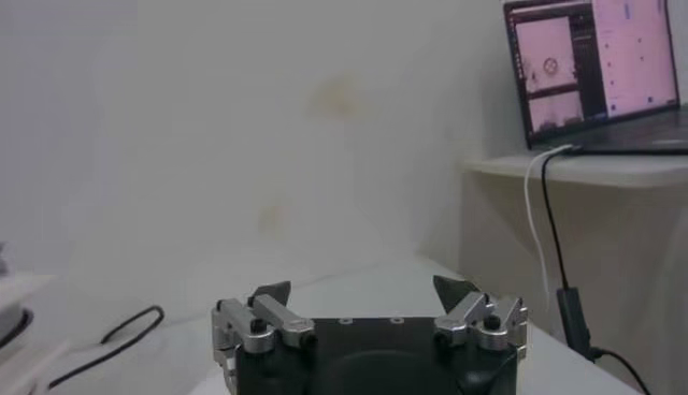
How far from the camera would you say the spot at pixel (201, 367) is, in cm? 46.3 cm.
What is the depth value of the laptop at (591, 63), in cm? 64.2 cm.
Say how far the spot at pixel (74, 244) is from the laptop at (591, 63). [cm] 95.5 cm.
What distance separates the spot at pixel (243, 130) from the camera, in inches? 24.3 in.
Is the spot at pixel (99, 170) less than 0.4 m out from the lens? No.
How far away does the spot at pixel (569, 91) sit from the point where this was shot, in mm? 631 mm.
